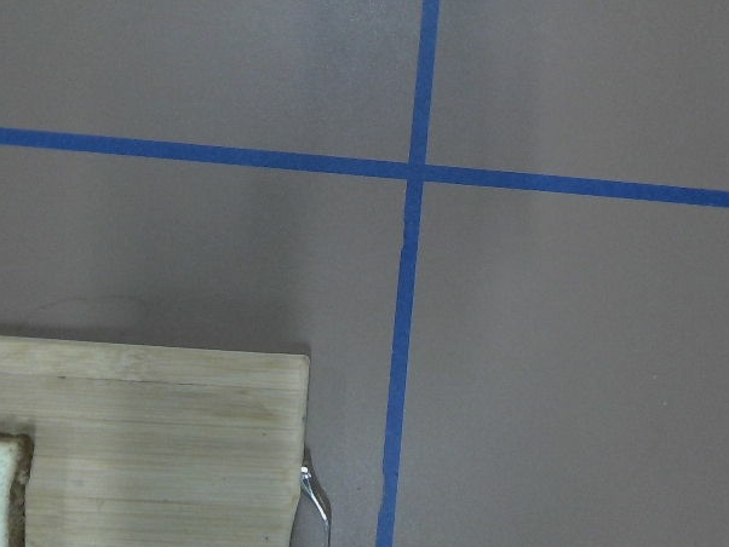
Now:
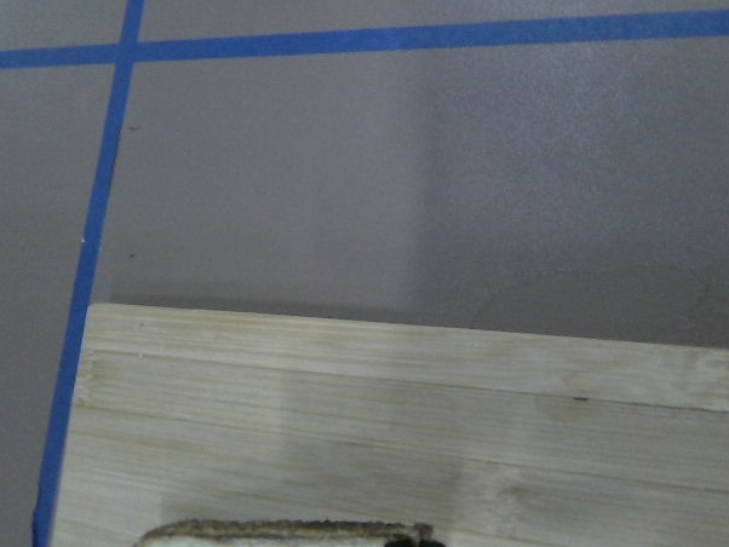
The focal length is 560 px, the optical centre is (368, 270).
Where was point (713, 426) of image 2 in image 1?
[127, 388]
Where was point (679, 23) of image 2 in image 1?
[147, 146]
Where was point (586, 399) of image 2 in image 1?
[64, 377]
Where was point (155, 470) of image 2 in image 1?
out of view
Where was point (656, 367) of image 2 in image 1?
[101, 358]
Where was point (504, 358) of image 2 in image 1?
[20, 356]
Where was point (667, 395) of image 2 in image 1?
[106, 373]
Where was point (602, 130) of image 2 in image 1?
[99, 211]
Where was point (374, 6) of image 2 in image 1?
out of view
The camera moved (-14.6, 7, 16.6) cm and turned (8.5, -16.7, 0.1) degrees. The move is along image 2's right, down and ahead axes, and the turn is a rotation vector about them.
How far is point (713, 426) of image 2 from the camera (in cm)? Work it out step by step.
Match in image 1: (127, 388)
Lens distortion: small
With the camera's turn undone = (127, 388) rotated by (-8.5, 16.7, -0.1) degrees = (298, 466)
Parallax in x = 298 − 713 = -415 px
Pixels from centre = 298 − 368 = -70 px
Depth = (focal length × move right − pixels from centre × move ahead) ÷ parallax = (560 × (-14.6) − (-70) × 16.6) ÷ (-415) = (-8176 − (-1162)) ÷ (-415) = -7014 ÷ (-415) = 16.9 cm
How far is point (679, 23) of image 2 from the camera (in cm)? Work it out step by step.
Match in image 1: (147, 146)
Lens distortion: small
With the camera's turn undone = (147, 146) rotated by (-8.5, 16.7, -0.1) degrees = (323, 237)
Parallax in x = 323 − 679 = -356 px
Pixels from centre = 323 − 368 = -45 px
Depth = (focal length × move right − pixels from centre × move ahead) ÷ parallax = (560 × (-14.6) − (-45) × 16.6) ÷ (-356) = (-8176 − (-747)) ÷ (-356) = -7429 ÷ (-356) = 20.9 cm
